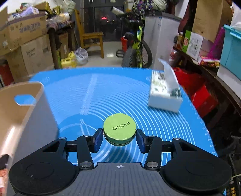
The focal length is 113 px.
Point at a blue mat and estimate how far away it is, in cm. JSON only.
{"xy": [90, 93], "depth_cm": 33.6}
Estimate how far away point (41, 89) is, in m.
0.15
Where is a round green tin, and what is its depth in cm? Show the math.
Position in the image: (120, 127)
Edge pixels: (103, 129), (136, 129)
Span in pixels = 136 - 103 = 33 px
Physical span ≈ 3.7 cm
Distance from the camera = focal length * physical span / span in pixels = 113 * 3.7 / 33 = 12.7 cm
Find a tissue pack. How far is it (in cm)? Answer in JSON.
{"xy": [164, 96], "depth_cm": 26.4}
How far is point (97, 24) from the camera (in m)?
2.30
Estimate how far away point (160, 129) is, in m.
0.25
